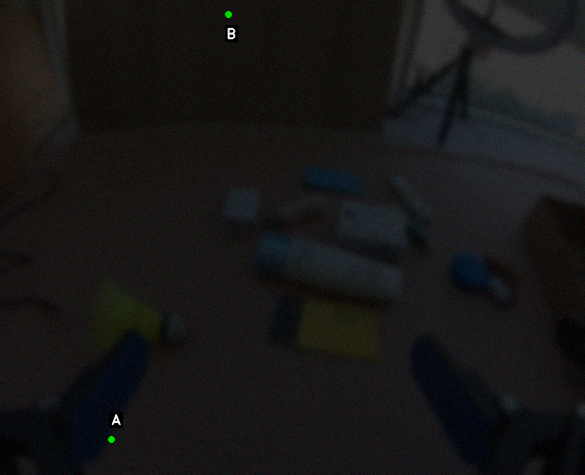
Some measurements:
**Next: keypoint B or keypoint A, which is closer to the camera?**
keypoint A

